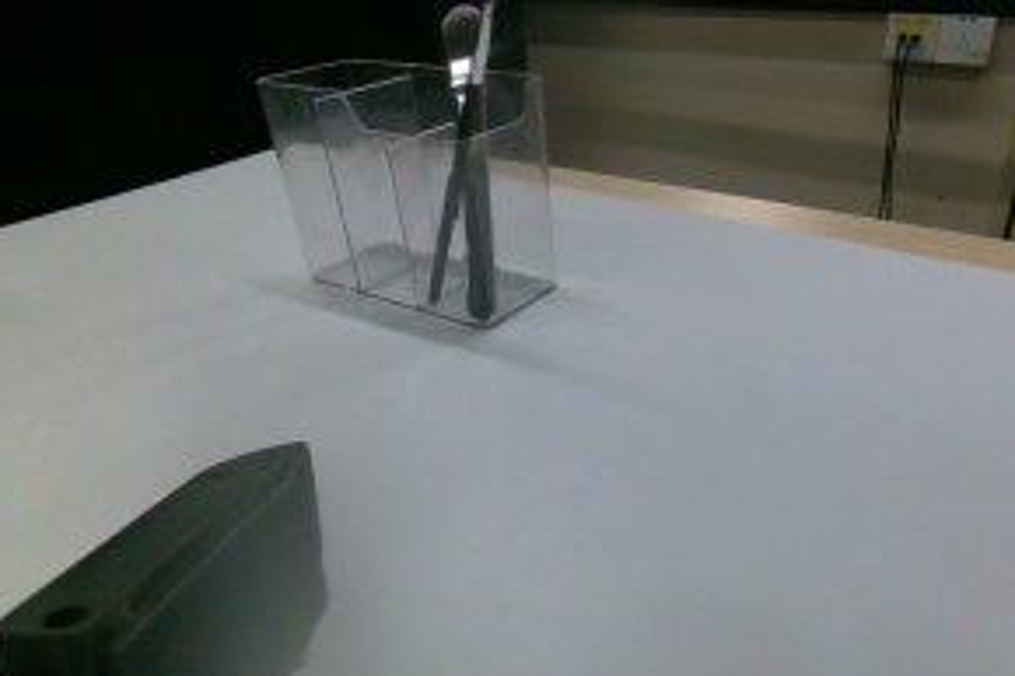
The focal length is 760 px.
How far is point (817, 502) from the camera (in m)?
0.243
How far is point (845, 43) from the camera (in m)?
1.360
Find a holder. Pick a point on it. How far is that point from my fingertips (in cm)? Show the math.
Where the fingertips would meet: pixel (674, 463), depth: about 11.2 cm
Holder: pixel (386, 166), depth: about 32.7 cm
Ahead = object depth - fingertip depth = 32.7 - 11.2 = 21.5 cm
Right of the fingertips: about -10.7 cm
Down from the fingertips: about -11.5 cm
Straight-line distance = sqrt(ahead^2 + right^2 + down^2) = sqrt(21.5^2 + (-10.7)^2 + (-11.5)^2) = 26.6 cm
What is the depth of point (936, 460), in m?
0.259
